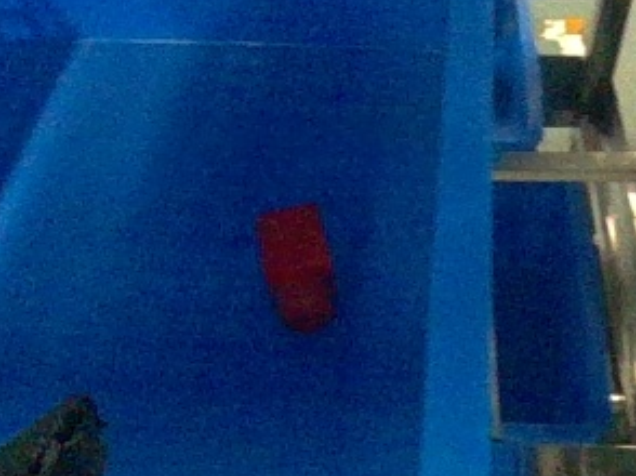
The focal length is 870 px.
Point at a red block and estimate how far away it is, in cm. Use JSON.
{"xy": [297, 262], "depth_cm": 39.5}
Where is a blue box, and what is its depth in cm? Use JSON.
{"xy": [14, 57], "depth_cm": 54.9}
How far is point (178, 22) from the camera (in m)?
0.54
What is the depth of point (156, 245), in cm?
45.2
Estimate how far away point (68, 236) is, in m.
0.46
